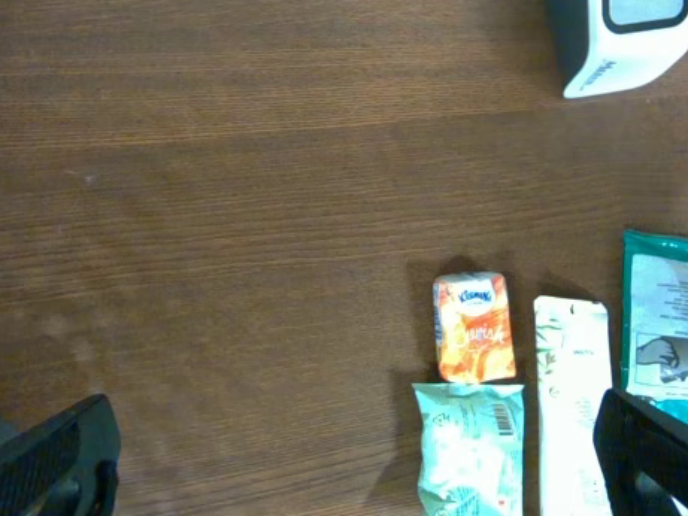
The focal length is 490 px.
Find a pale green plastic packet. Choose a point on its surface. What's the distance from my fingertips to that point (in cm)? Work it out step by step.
Where the fingertips would meet: at (355, 420), depth ≈ 9.5 cm
Pale green plastic packet: at (472, 413), depth ≈ 34.4 cm
Forward = object depth - fingertip depth = 34.4 - 9.5 = 24.9 cm
Right of the fingertips ≈ 8.1 cm
Down from the fingertips ≈ 8.4 cm
Distance = √(forward² + right² + down²) = √(24.9² + 8.1² + 8.4²) = 27.5 cm
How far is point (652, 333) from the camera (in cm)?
37.6
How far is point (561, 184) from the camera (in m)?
0.40
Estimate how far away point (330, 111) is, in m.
0.38
